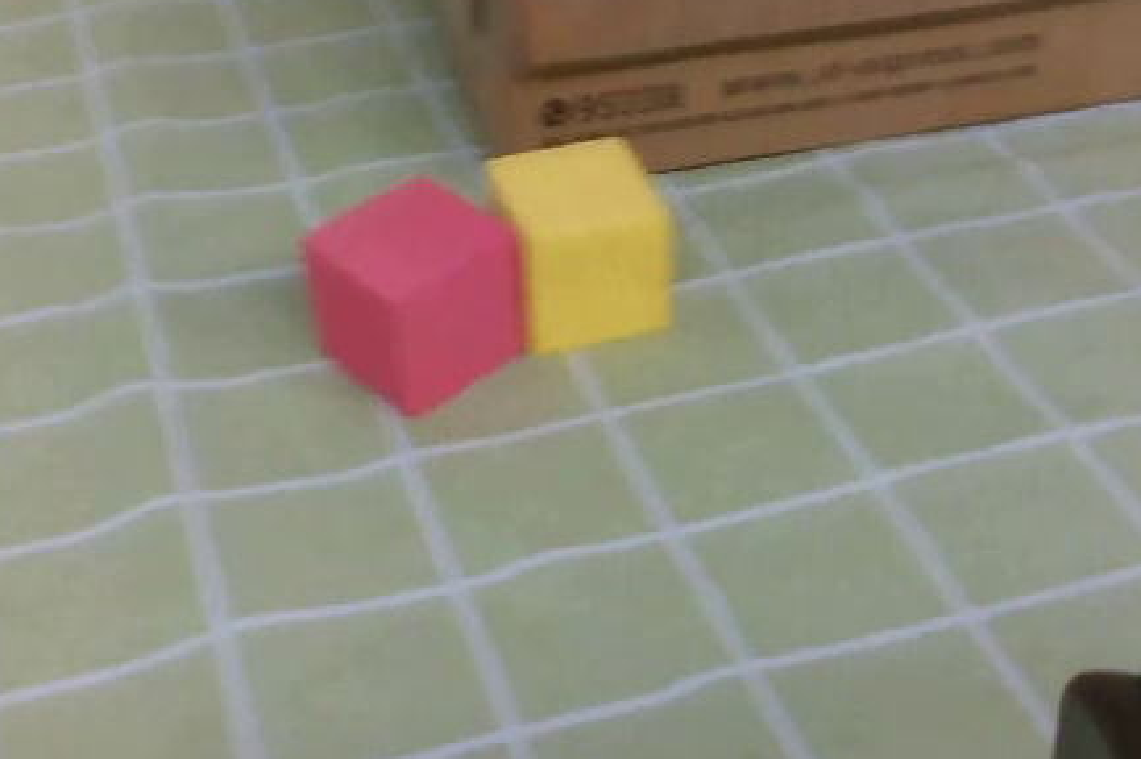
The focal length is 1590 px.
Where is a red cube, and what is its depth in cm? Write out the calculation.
Pixel: (415, 278)
Edges: (323, 345), (519, 241)
Apparent span = √((519 - 323)² + (345 - 241)²) = 222 px
Real span ≈ 5.5 cm
Distance from the camera = focal length · real span / apparent span = 1590 · 5.5 / 222 = 39.4 cm
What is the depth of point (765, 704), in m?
0.31
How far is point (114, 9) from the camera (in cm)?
53.9
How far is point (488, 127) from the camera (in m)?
0.45
